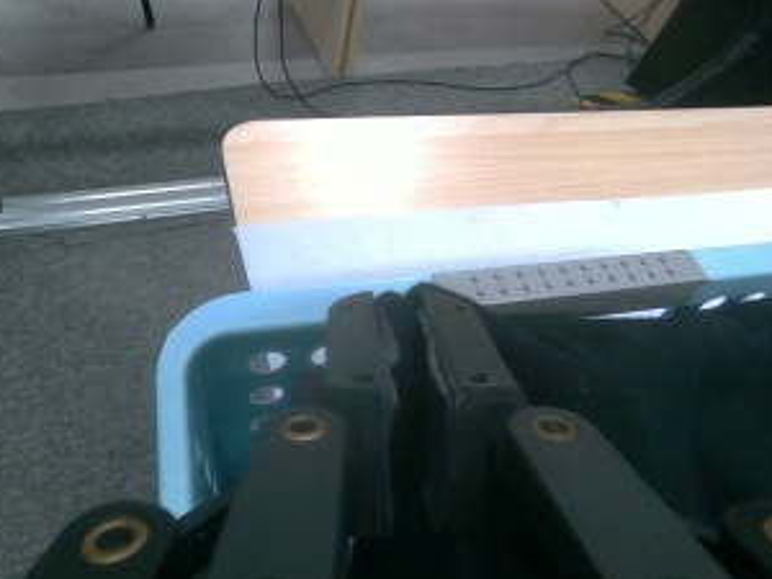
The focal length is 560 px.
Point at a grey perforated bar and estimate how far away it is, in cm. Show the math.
Position in the image: (606, 286)
Edge pixels: (568, 260), (572, 312)
Size in pixels = √((572 − 568)² + (312 − 260)²) = 52 px
Actual size ≈ 1.3 cm
Depth = focal length × actual size ÷ size in pixels = 560 × 1.3 ÷ 52 = 14.0 cm
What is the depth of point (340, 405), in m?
0.08
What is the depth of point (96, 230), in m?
1.06
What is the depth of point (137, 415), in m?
0.87
